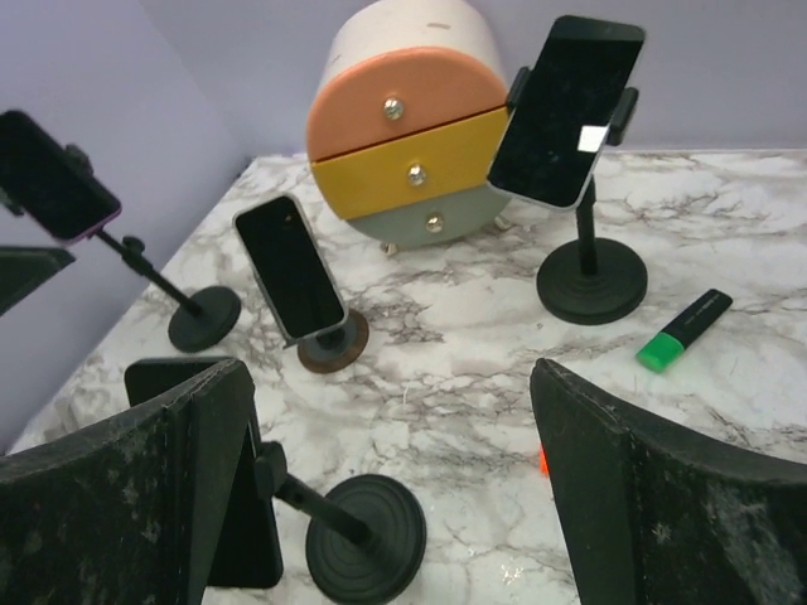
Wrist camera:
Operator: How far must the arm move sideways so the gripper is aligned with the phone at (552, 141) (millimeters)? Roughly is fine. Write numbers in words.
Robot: One hundred twelve millimetres to the right
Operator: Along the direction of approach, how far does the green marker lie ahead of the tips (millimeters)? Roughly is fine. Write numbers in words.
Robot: Two hundred eight millimetres
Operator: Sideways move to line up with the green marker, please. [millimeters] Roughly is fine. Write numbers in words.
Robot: Two hundred eighty-four millimetres to the right
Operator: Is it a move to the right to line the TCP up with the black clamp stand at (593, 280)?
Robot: Yep
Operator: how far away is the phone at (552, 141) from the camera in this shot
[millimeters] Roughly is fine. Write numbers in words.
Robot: Three hundred fifty-five millimetres
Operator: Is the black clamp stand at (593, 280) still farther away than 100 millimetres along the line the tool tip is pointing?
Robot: Yep
